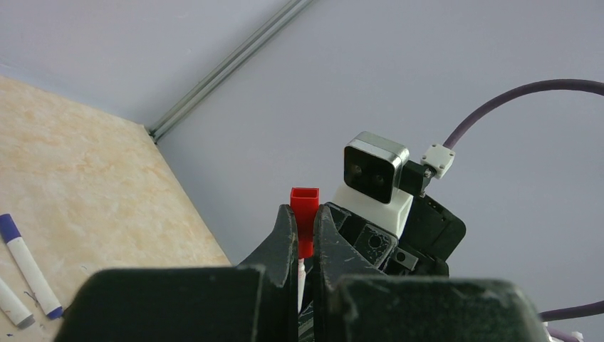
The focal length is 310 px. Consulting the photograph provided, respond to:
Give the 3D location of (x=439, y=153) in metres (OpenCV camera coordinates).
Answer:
(0.093, -0.012, 0.217)

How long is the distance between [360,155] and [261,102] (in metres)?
0.60

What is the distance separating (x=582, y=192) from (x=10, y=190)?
0.89 m

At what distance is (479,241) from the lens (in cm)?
60.4

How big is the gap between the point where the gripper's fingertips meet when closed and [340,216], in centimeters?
7.1

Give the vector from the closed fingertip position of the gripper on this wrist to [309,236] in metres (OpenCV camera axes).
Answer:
(0.001, 0.002, -0.048)

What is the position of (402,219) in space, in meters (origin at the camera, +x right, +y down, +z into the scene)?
(0.071, 0.036, 0.229)

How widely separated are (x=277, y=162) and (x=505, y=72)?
0.53m

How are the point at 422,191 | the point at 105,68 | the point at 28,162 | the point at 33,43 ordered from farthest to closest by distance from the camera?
the point at 105,68, the point at 33,43, the point at 28,162, the point at 422,191

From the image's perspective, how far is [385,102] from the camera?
693 millimetres

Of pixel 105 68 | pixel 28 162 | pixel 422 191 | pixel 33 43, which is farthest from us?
pixel 105 68

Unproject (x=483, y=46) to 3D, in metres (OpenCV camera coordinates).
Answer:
(0.377, -0.265, 0.649)

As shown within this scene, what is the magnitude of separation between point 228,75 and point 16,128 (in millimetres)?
466

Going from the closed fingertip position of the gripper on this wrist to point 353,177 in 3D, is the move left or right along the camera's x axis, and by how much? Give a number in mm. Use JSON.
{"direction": "right", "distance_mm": 35}

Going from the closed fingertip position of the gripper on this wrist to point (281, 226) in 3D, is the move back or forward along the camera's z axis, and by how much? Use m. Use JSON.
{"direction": "back", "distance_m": 0.037}

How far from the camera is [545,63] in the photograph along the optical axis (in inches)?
24.06

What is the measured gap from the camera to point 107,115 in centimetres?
64.2

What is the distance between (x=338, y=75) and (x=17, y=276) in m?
0.65

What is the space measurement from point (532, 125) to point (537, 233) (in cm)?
21.2

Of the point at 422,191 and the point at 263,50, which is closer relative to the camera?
the point at 422,191

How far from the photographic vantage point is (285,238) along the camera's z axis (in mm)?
99

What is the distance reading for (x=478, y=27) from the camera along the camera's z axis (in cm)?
65.6

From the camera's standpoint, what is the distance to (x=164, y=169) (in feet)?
2.26

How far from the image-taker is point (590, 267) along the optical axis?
55.4 cm

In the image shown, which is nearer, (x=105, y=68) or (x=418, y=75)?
(x=105, y=68)

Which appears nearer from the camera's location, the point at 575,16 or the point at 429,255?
the point at 429,255

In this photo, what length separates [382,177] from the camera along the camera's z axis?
0.21 metres
